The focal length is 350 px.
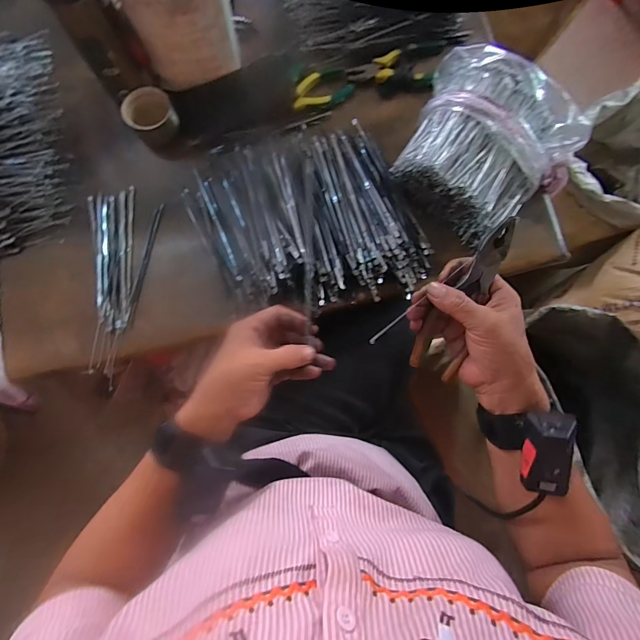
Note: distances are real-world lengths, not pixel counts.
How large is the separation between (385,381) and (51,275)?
482 mm

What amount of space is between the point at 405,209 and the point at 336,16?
312mm

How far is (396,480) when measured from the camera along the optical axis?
39.3 centimetres

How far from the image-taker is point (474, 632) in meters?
0.187

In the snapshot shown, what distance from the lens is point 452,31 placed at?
54.9 cm

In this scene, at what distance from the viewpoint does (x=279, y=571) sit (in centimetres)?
22.0

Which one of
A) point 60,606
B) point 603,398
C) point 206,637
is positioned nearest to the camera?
point 206,637

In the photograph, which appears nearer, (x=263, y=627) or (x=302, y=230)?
(x=263, y=627)

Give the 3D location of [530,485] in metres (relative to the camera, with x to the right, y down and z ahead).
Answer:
(0.173, 0.136, 0.291)

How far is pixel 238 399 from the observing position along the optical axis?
0.310 m

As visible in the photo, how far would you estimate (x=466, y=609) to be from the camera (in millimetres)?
196

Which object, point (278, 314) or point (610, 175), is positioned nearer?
point (278, 314)

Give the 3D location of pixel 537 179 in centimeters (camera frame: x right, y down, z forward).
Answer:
(28.1, -18.1, 45.7)

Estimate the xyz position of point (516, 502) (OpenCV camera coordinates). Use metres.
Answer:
(0.180, 0.168, 0.325)

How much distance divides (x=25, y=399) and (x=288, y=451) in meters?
0.408

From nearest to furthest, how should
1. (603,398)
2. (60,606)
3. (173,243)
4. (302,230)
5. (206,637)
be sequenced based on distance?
(206,637)
(60,606)
(302,230)
(173,243)
(603,398)

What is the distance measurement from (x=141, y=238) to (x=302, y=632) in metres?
0.479

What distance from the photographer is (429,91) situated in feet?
1.726

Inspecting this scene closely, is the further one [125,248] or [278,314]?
[125,248]

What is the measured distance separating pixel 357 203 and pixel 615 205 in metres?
0.588

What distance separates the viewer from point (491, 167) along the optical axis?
0.438m

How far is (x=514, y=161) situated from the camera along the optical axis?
17.63 inches

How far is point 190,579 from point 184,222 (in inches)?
16.69
